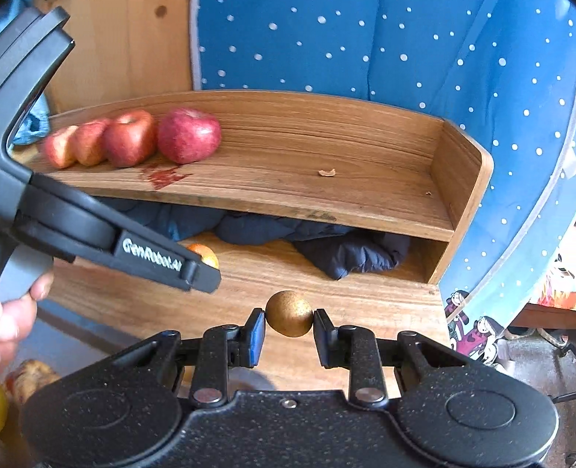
the small brown rough-skinned round fruit located at (289,313) observed depth ... 13.9 centimetres
point (202,314) observed depth ... 21.8 centimetres
the dry scrap located at (325,173) observed depth ... 26.3 centimetres
